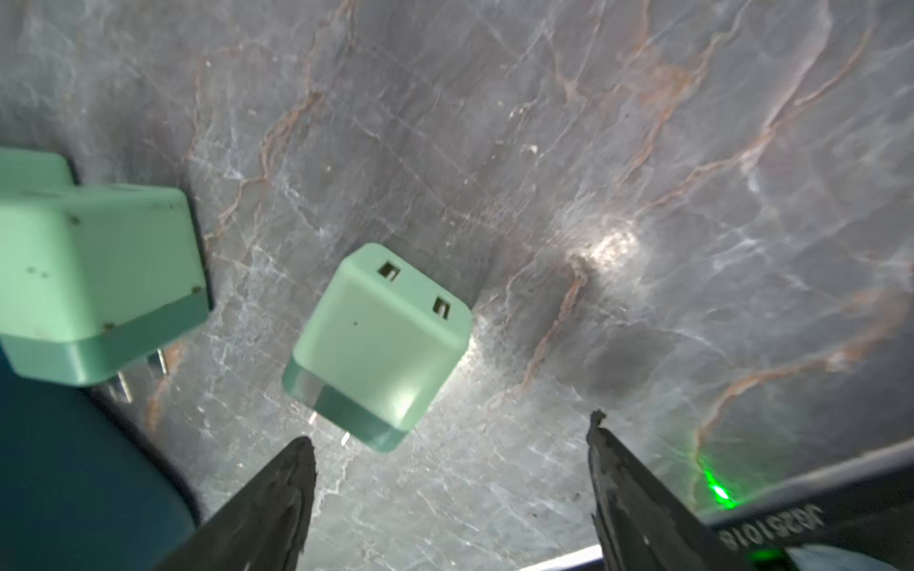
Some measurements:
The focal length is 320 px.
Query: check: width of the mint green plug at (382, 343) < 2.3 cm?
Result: no
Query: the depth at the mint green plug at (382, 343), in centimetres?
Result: 8.6 cm
